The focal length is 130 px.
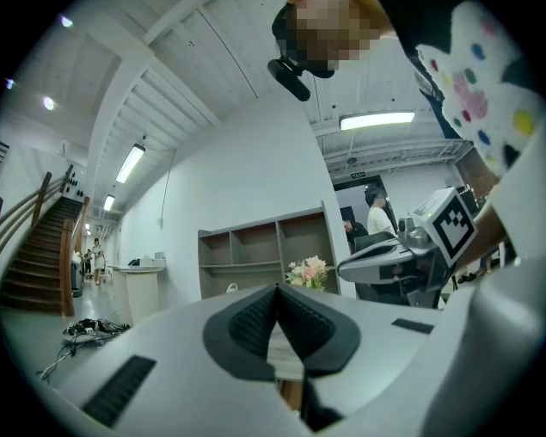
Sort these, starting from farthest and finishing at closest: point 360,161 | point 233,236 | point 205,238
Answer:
1. point 360,161
2. point 205,238
3. point 233,236

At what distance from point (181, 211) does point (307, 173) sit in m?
1.29

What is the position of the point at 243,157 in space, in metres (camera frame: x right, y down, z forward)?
(-0.253, -0.524, 1.048)

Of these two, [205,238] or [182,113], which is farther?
[182,113]

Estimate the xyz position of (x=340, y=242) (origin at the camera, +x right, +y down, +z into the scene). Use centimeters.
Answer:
(36.5, 12.9, 65.2)

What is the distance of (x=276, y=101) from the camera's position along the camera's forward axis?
1101 mm

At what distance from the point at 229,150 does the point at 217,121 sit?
0.60m

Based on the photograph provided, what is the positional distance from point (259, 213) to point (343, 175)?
2773mm

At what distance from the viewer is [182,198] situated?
1271 mm

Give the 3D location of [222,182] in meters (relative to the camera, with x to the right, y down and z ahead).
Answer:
(-0.443, -0.312, 1.072)

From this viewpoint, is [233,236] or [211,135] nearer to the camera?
[233,236]

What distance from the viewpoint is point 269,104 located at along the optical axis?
1124 mm

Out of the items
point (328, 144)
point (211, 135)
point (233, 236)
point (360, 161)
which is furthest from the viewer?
point (360, 161)

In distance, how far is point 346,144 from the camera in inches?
81.87

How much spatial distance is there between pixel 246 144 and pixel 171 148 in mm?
1638

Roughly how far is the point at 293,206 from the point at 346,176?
8.976 feet

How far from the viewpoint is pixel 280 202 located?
83.3 centimetres

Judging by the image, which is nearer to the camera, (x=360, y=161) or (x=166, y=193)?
(x=166, y=193)

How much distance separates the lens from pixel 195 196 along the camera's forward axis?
1.18m

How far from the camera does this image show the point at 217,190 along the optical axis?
107.8cm

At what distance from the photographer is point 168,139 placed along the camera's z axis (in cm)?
150.3

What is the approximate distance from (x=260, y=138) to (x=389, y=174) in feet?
12.08

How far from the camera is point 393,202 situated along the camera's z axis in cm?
255.3
